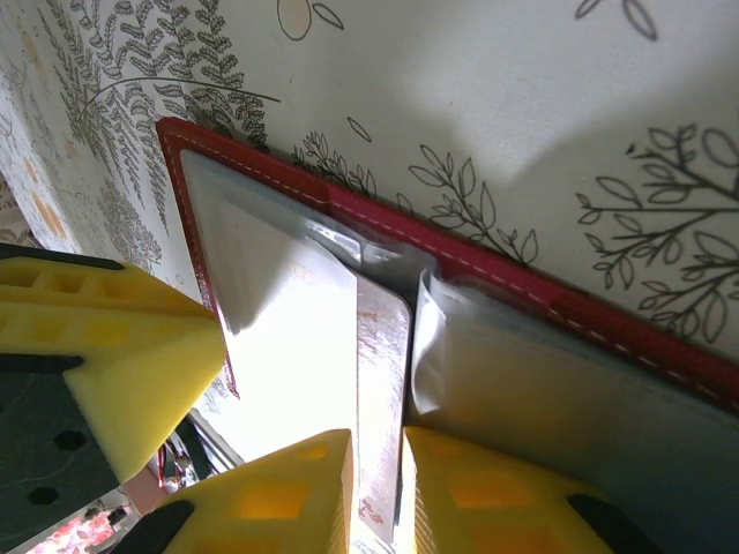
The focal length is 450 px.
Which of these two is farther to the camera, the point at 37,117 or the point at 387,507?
the point at 37,117

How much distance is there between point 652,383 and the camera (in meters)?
0.053

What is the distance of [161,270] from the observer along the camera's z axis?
0.633 ft

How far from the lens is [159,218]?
0.538 feet

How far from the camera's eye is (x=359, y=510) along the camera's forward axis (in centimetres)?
12.8

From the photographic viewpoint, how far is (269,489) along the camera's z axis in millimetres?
71

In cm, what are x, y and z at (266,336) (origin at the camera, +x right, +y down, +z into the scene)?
(-2.9, 1.6, 12.2)

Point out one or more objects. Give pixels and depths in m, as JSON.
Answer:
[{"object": "white credit card", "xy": [381, 369], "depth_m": 0.088}]

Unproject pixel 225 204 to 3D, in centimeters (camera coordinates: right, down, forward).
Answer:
(-3.4, -1.6, 10.3)

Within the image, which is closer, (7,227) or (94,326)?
(94,326)

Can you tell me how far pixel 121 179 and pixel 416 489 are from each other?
16.8cm

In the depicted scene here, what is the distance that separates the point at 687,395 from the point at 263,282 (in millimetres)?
84

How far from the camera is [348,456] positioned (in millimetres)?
79

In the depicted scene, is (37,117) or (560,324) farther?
(37,117)

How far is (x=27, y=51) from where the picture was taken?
193 mm

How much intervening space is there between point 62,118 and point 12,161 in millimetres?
236

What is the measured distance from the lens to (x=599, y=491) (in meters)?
0.067
